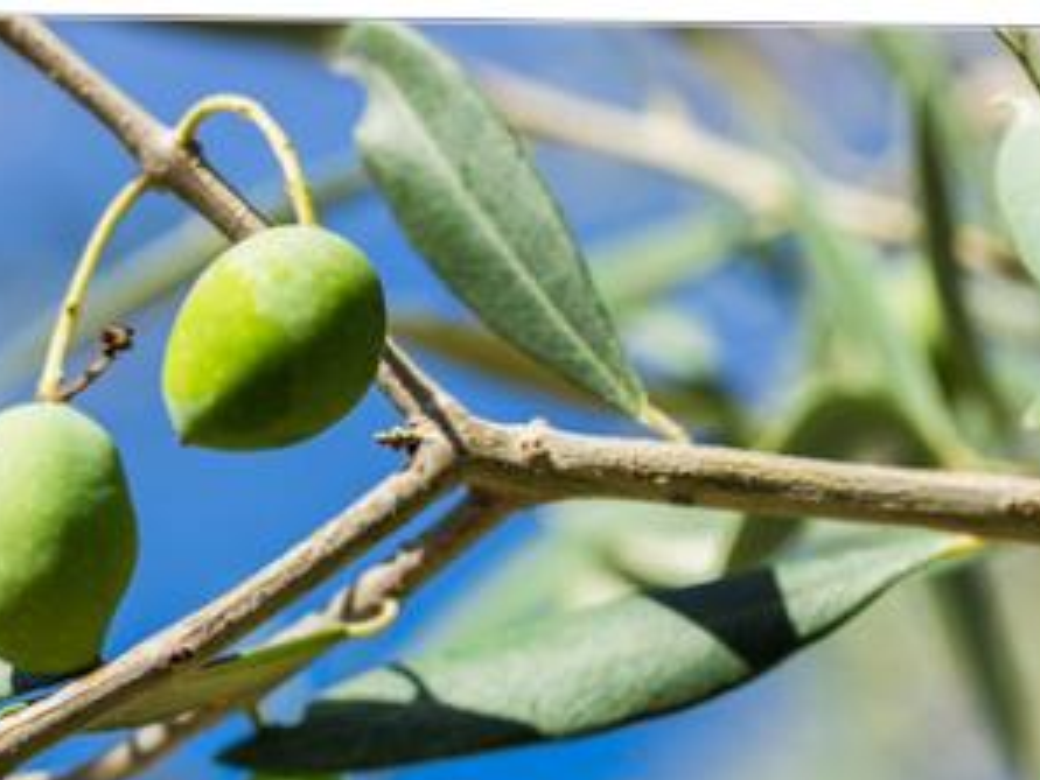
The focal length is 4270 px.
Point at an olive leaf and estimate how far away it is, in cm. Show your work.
Pixel: (586, 662)
Edges: (229, 760), (971, 543)
Size in the image = √((971 - 229)² + (760 - 543)²) = 773 px
Real size ≈ 6.6 cm
Depth = focal length × real size / size in the image = 4270 × 6.6 / 773 = 36.5 cm
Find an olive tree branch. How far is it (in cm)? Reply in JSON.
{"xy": [40, 718], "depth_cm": 31.3}
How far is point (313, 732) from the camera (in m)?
0.351
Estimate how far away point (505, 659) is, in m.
0.365
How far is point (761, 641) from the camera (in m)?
0.363
